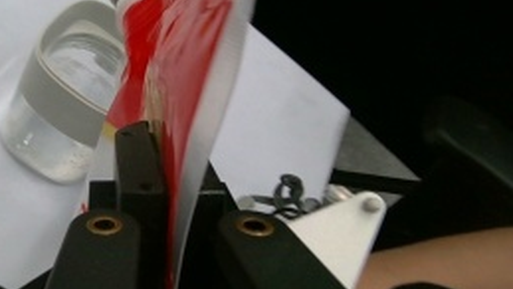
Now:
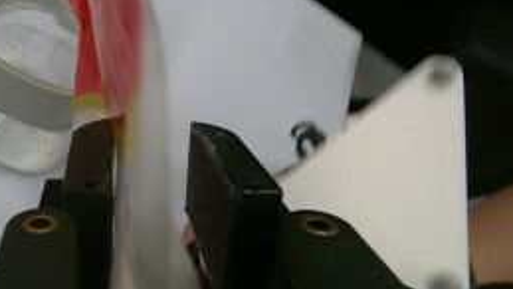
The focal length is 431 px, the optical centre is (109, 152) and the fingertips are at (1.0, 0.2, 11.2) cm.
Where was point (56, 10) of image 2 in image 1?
[101, 52]
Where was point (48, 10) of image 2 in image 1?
[95, 51]
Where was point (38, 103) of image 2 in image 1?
[82, 119]
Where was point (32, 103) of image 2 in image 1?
[77, 118]
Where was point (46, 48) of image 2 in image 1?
[86, 81]
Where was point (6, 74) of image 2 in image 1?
[62, 90]
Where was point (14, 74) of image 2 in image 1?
[68, 91]
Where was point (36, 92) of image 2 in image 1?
[82, 108]
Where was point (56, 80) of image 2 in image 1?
[96, 102]
